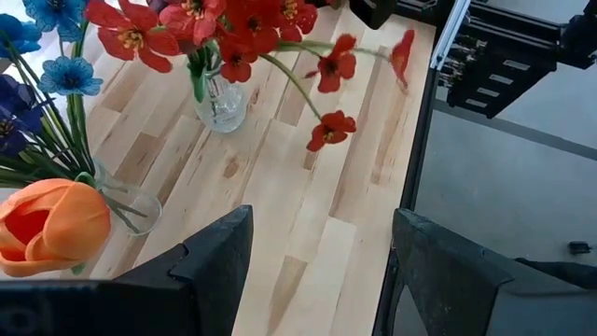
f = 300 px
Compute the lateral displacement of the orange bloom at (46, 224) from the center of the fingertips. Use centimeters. Roughly 8.6 cm left.
